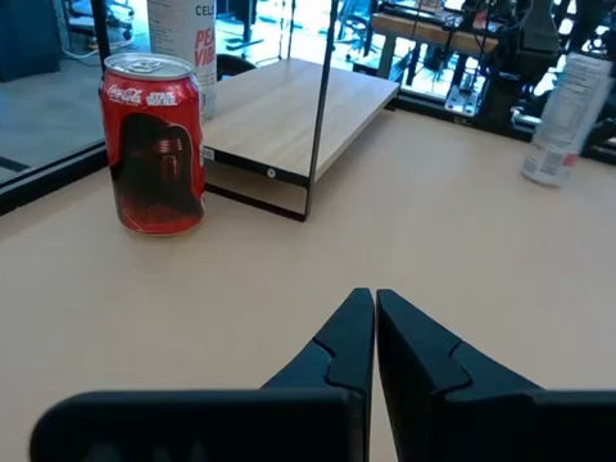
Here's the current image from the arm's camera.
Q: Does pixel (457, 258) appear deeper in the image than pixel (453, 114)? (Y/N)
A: N
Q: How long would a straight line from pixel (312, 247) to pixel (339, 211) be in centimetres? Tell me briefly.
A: Roughly 6.8 cm.
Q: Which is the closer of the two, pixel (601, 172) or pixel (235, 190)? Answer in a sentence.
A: Pixel (235, 190) is closer to the camera.
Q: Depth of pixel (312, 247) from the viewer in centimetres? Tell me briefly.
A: Close to 34.7 cm.
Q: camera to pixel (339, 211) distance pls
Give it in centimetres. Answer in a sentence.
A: I'd estimate 40.1 cm.
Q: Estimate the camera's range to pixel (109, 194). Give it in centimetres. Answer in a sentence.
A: It's roughly 37.2 cm from the lens.
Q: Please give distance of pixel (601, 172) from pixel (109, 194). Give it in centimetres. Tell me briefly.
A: Around 65.2 cm.
